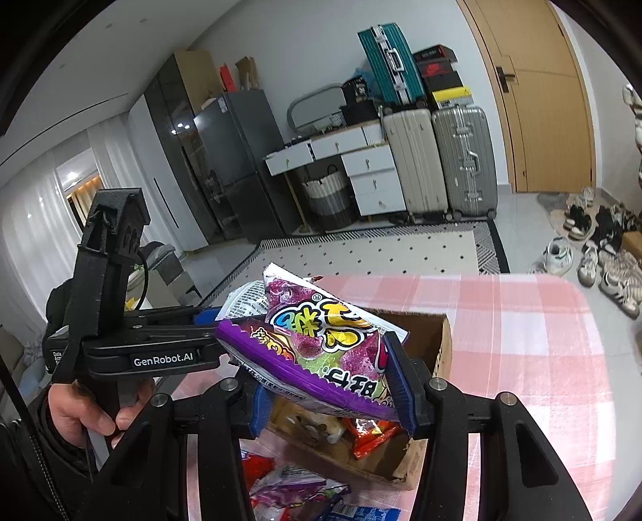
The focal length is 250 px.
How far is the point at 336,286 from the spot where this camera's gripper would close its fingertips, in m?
0.44

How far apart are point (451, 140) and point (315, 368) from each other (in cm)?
184.9

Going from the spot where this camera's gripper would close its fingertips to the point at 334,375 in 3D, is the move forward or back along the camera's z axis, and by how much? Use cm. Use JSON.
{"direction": "back", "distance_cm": 3.2}

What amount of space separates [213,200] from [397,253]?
2.48m

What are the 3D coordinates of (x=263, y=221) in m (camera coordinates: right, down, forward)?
(-0.734, -0.581, 2.546)

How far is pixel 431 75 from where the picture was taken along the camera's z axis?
126.1 cm

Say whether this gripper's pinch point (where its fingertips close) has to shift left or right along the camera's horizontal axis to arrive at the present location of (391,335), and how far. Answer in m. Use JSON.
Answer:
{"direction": "right", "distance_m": 0.027}

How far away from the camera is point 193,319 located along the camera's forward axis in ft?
0.61

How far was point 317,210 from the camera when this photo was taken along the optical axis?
7.508ft

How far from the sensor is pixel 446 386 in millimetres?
75

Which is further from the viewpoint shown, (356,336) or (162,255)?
(162,255)

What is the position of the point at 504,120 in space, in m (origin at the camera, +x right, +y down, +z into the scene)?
(1.503, -1.344, 1.424)

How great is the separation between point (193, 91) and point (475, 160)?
3025 mm

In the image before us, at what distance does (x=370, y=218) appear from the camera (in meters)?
2.26

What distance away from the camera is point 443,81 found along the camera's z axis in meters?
1.25

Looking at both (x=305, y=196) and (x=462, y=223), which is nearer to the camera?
(x=462, y=223)

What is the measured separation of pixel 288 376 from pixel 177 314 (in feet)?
0.51

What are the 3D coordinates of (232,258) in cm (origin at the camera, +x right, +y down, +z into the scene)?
(-112.8, -18.8, 264.7)

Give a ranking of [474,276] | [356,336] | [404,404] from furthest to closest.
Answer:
[474,276] → [356,336] → [404,404]

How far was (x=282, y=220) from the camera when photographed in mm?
2486

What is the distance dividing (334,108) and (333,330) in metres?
2.43

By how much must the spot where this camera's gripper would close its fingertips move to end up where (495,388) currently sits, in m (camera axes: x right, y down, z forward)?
(0.214, 0.114, 0.116)

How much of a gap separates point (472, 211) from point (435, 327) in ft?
5.91

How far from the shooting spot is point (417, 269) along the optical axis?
57.68 inches

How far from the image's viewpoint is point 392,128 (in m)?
1.54

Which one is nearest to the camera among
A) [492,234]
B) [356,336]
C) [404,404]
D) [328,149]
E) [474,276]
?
[404,404]
